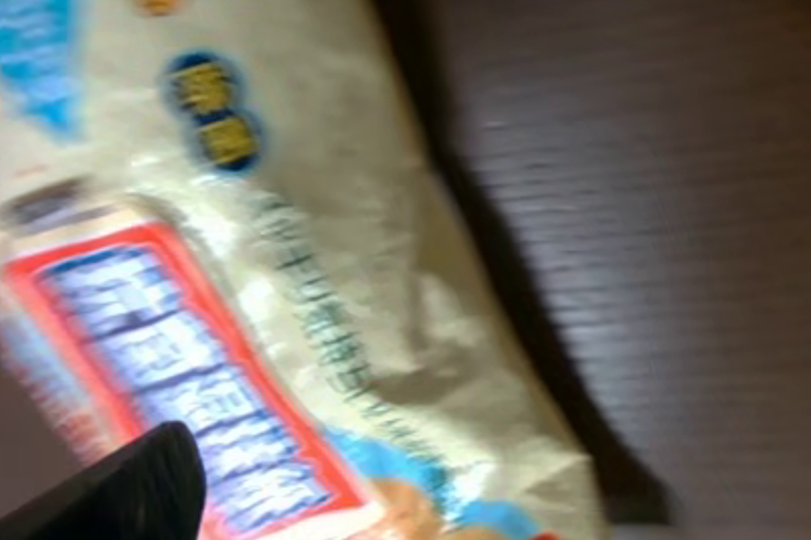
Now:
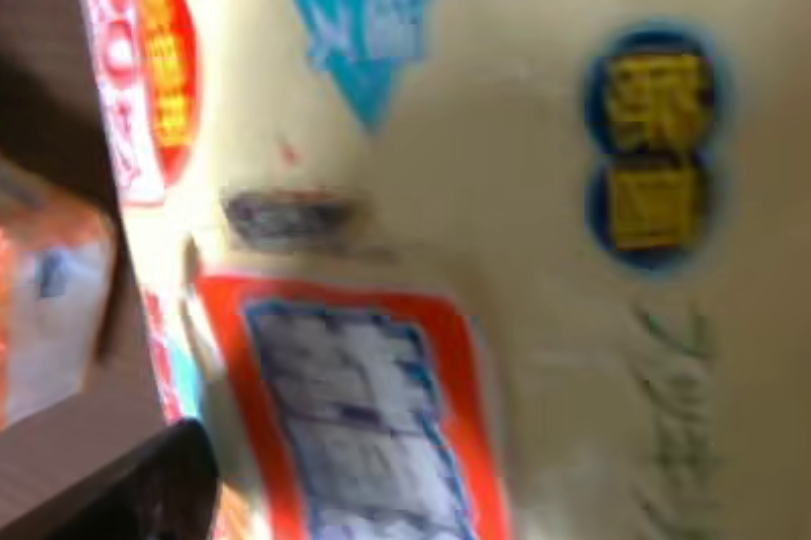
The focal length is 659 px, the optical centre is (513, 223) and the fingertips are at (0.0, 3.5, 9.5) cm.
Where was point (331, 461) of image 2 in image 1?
[131, 359]
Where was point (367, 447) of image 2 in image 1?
[149, 337]
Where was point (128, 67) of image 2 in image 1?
out of view
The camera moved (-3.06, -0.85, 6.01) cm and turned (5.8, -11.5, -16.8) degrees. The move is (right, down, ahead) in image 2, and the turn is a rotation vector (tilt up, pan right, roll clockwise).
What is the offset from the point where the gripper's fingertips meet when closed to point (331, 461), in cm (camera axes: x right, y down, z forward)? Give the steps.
In image 1: (131, 359)
Lens distortion: small
With the camera's turn undone = (131, 359) rotated by (-5.8, 11.5, 16.8) degrees = (255, 323)
Shift in y = 323 - 461 = -138 px
Pixels from centre = 323 - 223 = 100 px
Depth = (focal length × move down - pixels from centre × move ahead) / shift = (659 × (-0.85) - 100 × 6.01) / (-138) = (-560.15 - 601) / (-138) = -1161.15 / (-138) = 8.4 cm
Right of the camera = (x - centre x) × depth / focal length = (331 - 513) × 8.4 / 659 = -2.3 cm
Down from the camera = (y - centre y) × depth / focal length = (461 - 223) × 8.4 / 659 = 3.0 cm
From the fingertips = (right, down, depth) - fingertips = (-2.3, 3.0, 8.4) - (0.0, 3.5, 9.5) = (-2.3, -0.5, -1.1) cm
Is that point where the fingertips would close? maybe
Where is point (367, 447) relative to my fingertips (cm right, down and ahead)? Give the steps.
In image 1: (149, 337)
Lens distortion: small
With the camera's turn undone = (149, 337) rotated by (-5.8, 11.5, 16.8) degrees = (276, 309)
Shift in y = 309 - 447 = -138 px
Pixels from centre = 309 - 223 = 86 px
Depth = (focal length × move down - pixels from centre × move ahead) / shift = (659 × (-0.85) - 86 × 6.01) / (-138) = (-560.15 - 516.86) / (-138) = -1077.01 / (-138) = 7.8 cm
Right of the camera = (x - centre x) × depth / focal length = (367 - 513) × 7.8 / 659 = -1.7 cm
Down from the camera = (y - centre y) × depth / focal length = (447 - 223) × 7.8 / 659 = 2.7 cm
From the fingertips = (right, down, depth) - fingertips = (-1.7, 2.7, 7.8) - (0.0, 3.5, 9.5) = (-1.7, -0.8, -1.7) cm
Is that point where the fingertips would close? maybe
